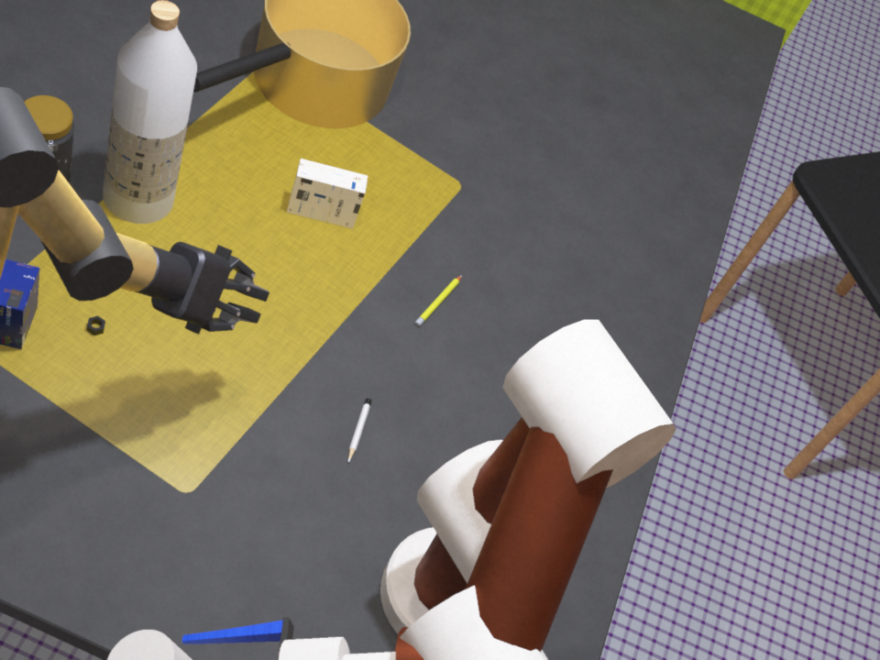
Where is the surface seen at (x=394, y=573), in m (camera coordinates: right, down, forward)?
(-0.049, 0.262, 1.452)

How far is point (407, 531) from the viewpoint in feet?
5.008

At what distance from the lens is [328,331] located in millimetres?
1657

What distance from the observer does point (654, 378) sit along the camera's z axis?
5.756 feet

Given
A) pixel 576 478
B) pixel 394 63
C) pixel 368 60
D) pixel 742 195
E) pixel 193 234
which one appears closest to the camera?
pixel 576 478

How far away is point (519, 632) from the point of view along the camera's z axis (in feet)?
3.786

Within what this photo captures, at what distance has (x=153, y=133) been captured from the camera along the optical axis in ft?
5.071

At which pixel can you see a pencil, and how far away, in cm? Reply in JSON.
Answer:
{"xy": [359, 427], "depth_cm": 158.0}

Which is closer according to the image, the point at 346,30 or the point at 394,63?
the point at 394,63

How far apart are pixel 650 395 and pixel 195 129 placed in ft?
2.796

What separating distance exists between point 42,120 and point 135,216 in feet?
0.540

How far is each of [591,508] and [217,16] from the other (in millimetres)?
1055

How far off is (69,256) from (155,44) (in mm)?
367

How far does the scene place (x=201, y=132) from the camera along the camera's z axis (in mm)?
1787

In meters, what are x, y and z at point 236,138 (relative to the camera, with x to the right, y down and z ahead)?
(-0.270, -0.254, 1.798)

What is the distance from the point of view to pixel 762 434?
268.6 centimetres

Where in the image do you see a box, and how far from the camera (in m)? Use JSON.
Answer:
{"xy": [327, 193], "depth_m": 1.712}

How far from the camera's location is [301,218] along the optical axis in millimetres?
1748

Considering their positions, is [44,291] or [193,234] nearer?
[44,291]
